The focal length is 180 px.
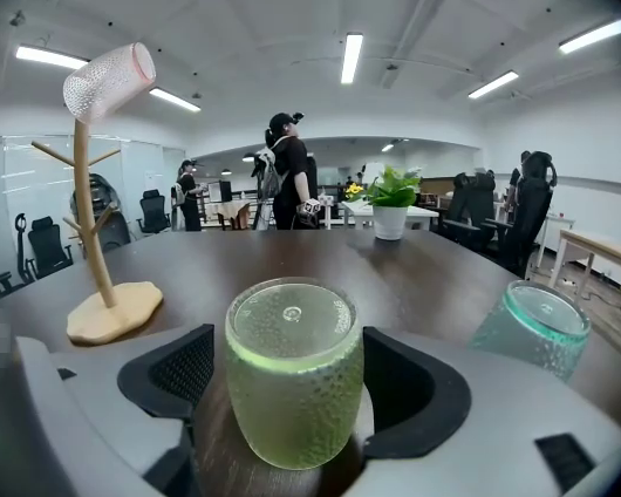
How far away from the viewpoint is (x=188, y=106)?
2333 mm

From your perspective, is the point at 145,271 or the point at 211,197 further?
the point at 211,197

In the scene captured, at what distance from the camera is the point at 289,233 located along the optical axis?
0.608 metres

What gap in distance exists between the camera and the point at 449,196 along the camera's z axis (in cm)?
497.2

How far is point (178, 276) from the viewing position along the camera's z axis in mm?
308

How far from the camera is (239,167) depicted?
17.414 ft

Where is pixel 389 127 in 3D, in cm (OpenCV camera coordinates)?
(202.9, -295.2, 372.7)

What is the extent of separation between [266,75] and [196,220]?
11.594ft

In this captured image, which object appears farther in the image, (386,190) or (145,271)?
(386,190)

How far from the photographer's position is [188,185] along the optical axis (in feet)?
7.392

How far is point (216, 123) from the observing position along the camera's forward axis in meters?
3.698

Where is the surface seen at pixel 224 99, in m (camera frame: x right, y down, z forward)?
(-2.134, -3.882, 3.383)

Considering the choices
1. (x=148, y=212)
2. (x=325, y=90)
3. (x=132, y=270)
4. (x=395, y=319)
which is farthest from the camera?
(x=325, y=90)

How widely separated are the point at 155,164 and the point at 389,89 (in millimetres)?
5864

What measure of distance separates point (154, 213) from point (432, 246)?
3963 mm

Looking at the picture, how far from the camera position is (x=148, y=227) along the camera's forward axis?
2.475 m

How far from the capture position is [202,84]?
2.652 metres

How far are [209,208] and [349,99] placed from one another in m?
4.221

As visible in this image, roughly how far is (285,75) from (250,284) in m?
4.765

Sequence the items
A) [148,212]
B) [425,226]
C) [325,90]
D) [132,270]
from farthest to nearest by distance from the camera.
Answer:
[325,90], [148,212], [425,226], [132,270]

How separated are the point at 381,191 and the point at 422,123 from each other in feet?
16.605

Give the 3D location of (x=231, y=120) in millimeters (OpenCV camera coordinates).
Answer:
(-1991, -3358, 3687)

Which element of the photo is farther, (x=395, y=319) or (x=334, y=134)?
(x=334, y=134)
